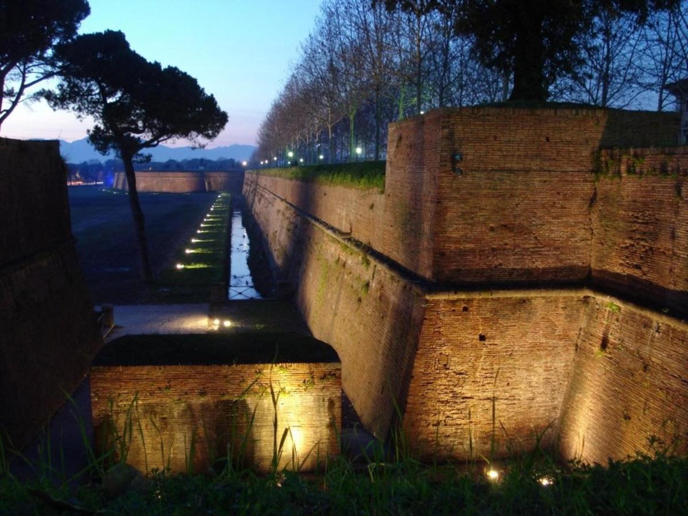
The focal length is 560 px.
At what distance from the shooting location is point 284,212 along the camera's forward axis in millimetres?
24781

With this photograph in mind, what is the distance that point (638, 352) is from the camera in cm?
670

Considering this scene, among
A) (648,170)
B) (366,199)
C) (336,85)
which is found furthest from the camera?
(336,85)

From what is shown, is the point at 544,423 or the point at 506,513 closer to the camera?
the point at 506,513

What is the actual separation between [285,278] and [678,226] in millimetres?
14104

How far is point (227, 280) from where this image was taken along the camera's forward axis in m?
21.4

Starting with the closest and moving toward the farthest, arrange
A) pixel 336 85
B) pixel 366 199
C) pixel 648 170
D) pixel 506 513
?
pixel 506 513 < pixel 648 170 < pixel 366 199 < pixel 336 85

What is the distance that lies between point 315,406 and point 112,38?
14.6m

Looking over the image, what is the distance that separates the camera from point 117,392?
23.4 ft

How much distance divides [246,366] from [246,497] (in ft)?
13.8

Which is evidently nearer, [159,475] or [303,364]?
[159,475]

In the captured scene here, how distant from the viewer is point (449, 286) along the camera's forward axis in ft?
25.2

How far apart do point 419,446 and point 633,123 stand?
17.6ft

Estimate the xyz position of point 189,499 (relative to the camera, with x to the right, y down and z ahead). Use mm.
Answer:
(-816, 1276, 2979)

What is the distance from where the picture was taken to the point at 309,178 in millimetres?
19938

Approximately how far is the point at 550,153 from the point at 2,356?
835 cm

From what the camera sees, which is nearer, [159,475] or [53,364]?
[159,475]

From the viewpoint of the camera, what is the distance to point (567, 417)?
26.0 feet

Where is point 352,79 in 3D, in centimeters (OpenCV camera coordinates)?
(35, -697, 2202)

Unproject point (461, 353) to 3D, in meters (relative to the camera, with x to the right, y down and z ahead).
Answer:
(1.61, 1.31, 7.73)

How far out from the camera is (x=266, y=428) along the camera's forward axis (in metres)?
7.43

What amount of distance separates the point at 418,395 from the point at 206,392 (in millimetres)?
2817

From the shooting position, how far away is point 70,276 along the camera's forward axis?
475 inches
